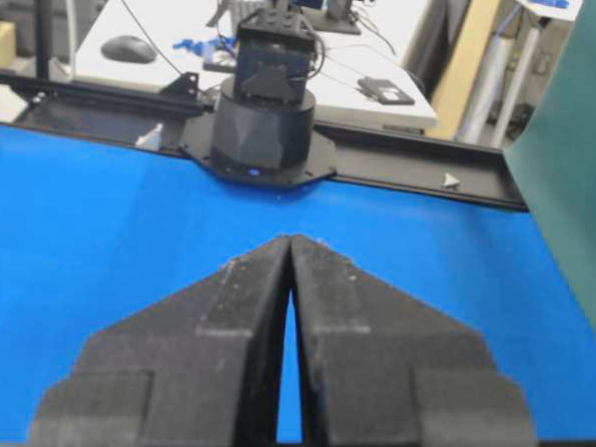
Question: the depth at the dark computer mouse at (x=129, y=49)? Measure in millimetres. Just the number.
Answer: 1132

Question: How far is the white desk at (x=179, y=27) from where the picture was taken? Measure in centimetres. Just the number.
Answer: 130.5

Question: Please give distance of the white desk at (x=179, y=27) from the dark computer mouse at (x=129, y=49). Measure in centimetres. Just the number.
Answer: 20.2

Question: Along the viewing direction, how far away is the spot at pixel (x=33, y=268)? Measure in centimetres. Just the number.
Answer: 57.8

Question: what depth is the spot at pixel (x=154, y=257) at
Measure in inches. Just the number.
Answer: 24.6

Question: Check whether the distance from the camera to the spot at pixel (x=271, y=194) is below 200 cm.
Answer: yes

